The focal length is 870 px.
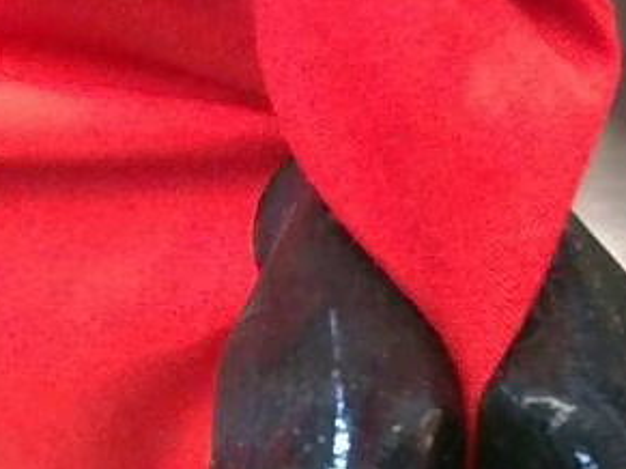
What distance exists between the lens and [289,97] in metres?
0.064

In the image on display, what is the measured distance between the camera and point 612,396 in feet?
0.178

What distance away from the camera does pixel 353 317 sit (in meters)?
0.056

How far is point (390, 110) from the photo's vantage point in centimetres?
5.8

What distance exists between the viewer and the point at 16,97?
0.095 meters

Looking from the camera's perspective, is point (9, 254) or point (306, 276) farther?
point (9, 254)

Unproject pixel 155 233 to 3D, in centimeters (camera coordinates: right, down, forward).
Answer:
(-1.8, 0.0, 10.0)

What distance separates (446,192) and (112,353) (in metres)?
0.058

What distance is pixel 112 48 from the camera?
0.300 feet

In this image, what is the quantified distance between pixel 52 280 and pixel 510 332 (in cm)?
6.3

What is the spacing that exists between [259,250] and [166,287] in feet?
0.055

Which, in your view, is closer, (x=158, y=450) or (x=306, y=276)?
(x=306, y=276)

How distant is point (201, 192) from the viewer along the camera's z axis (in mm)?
99

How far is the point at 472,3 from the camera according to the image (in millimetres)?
57

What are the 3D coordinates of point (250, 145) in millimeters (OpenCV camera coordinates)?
(-7, -10, 93)

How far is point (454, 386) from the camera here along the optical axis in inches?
2.25

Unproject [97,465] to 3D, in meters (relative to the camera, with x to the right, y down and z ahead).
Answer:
(-0.027, 0.029, 0.111)

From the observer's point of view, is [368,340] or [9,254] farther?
[9,254]
